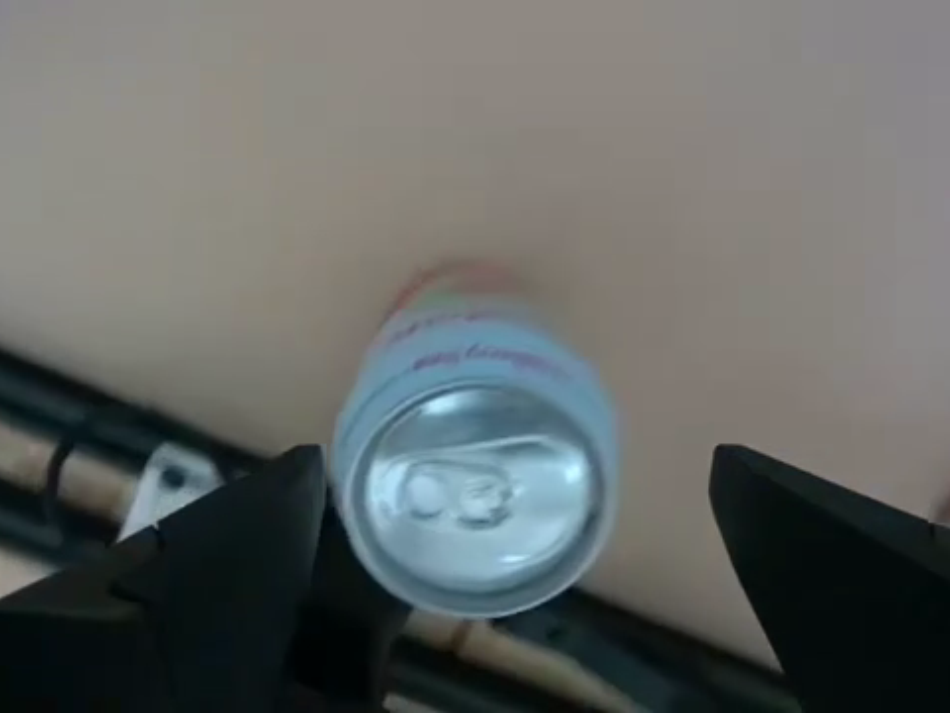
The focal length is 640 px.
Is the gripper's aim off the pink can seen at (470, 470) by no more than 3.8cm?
yes

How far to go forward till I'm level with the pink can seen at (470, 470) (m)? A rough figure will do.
about 0.03m

